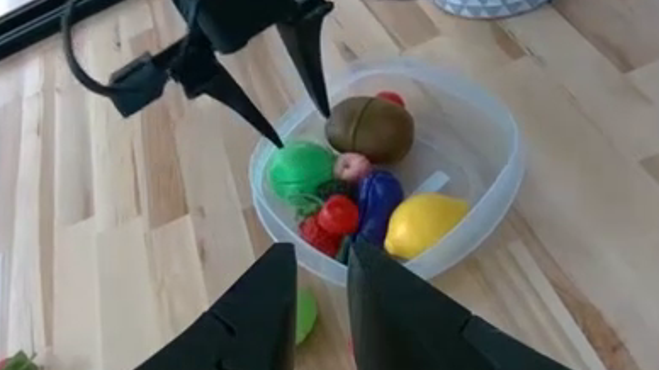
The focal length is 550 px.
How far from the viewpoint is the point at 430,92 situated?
45.9 centimetres

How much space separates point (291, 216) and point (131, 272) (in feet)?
0.47

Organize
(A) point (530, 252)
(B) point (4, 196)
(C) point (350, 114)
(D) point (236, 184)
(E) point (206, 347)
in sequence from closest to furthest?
(E) point (206, 347) < (A) point (530, 252) < (C) point (350, 114) < (D) point (236, 184) < (B) point (4, 196)

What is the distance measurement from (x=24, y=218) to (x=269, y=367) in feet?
1.71

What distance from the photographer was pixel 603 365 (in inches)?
12.47

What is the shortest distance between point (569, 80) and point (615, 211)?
116 mm

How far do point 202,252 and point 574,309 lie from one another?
0.851 ft

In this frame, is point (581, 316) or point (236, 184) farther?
point (236, 184)

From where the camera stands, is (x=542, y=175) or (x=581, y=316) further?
(x=542, y=175)

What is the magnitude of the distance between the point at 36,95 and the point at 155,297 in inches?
13.53

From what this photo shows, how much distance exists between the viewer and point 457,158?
0.42 metres

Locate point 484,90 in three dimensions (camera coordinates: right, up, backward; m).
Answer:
(0.116, 0.071, -0.424)

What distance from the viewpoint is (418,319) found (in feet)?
0.25

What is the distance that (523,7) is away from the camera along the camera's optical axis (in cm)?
47.4

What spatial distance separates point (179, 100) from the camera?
535mm

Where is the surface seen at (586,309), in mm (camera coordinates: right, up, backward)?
(149, -73, -335)

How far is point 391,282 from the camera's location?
8.8 centimetres

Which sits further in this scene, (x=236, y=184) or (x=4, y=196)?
(x=4, y=196)

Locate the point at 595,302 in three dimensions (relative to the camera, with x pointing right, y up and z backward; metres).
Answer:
(0.154, -0.069, -0.336)

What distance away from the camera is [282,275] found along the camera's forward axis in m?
0.09

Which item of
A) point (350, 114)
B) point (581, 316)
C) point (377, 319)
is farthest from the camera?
point (350, 114)

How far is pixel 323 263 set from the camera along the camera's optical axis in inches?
14.38

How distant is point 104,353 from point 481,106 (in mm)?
339
